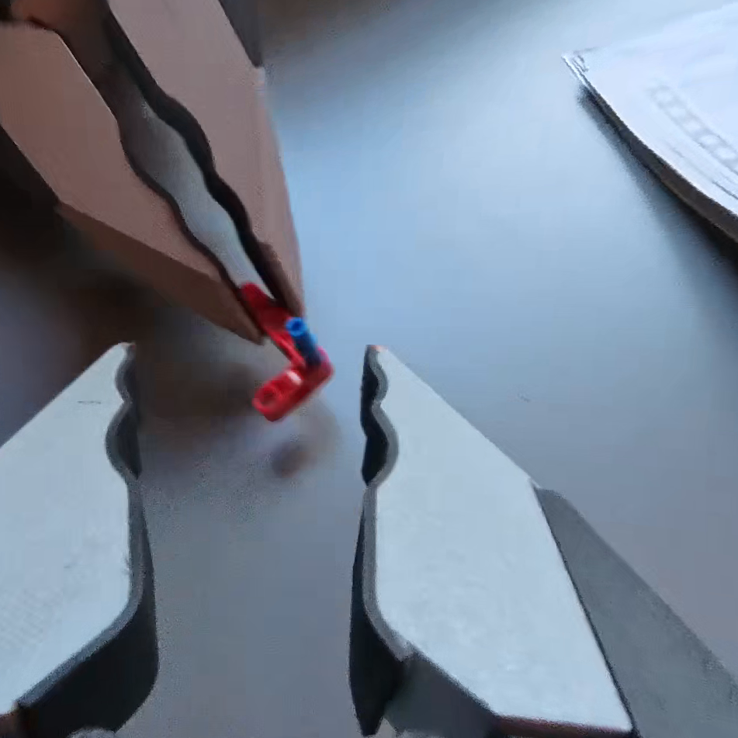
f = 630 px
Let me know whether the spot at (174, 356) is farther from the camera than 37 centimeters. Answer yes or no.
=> no
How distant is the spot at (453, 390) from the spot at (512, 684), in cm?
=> Just about 12.3 centimeters.
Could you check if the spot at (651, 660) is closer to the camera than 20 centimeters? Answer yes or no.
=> yes
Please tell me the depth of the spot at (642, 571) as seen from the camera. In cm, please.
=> The camera is 16.2 centimeters from the spot at (642, 571).
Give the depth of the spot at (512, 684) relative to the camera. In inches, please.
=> It's 2.7 inches away.
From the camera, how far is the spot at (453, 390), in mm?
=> 187 millimeters from the camera.
